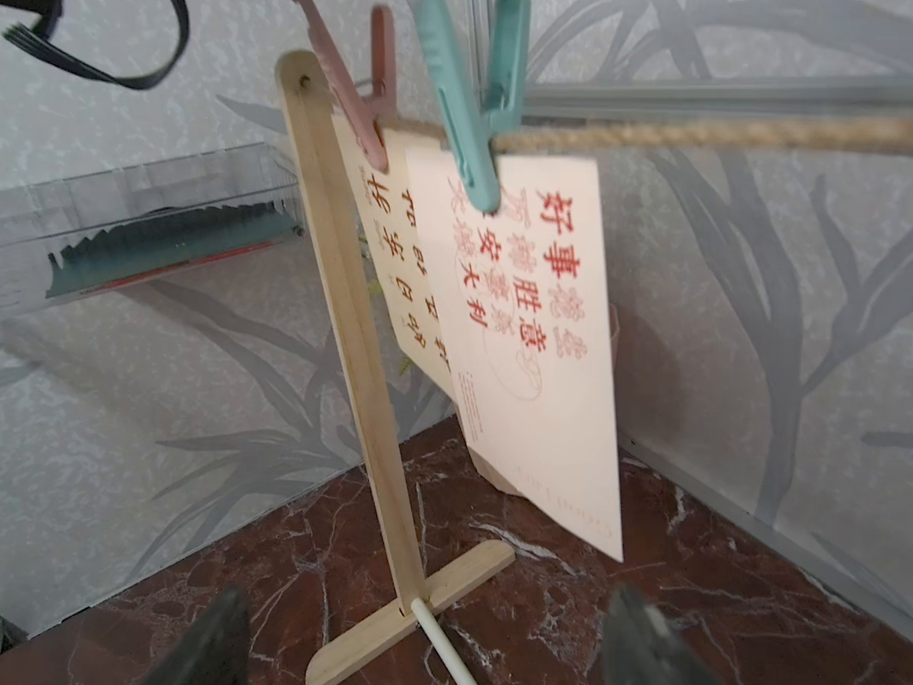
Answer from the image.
<question>After going 0.3 metres forward, am I still short of the pink clothespeg near (361, 109)?
A. No
B. Yes</question>
<answer>A</answer>
<question>After going 0.05 metres forward, am I still short of the teal clothespeg near (472, 127)?
A. Yes
B. No</question>
<answer>A</answer>
<question>Which side would I find the pink clothespeg near (361, 109) on relative to my fingers, left or right?
A. right
B. left</question>
<answer>B</answer>
